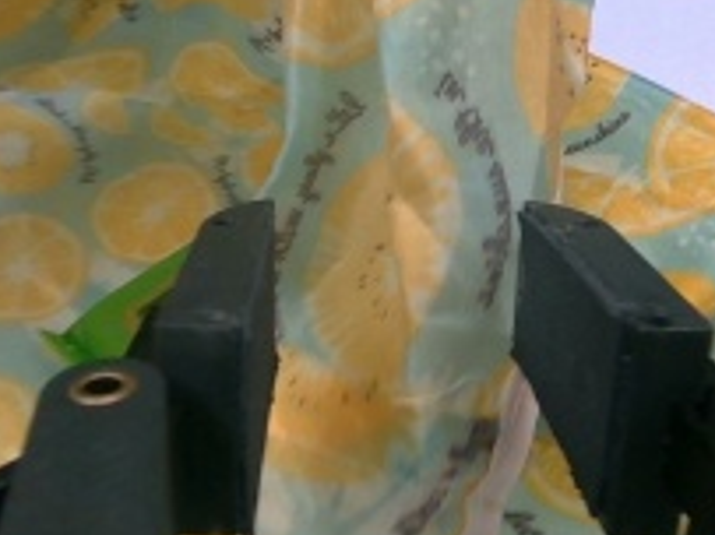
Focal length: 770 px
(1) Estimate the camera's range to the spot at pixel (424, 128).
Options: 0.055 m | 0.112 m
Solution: 0.112 m
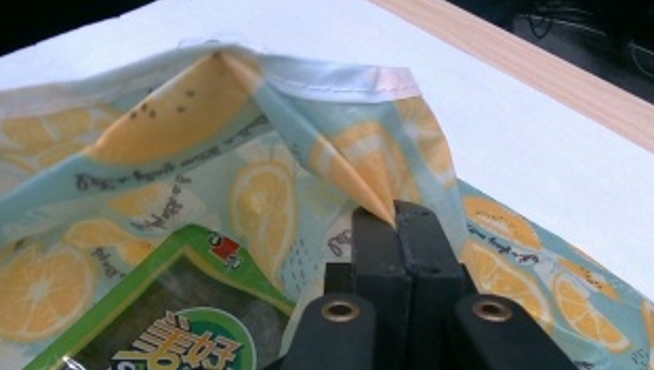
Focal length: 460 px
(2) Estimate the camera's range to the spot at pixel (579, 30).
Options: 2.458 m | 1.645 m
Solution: 1.645 m
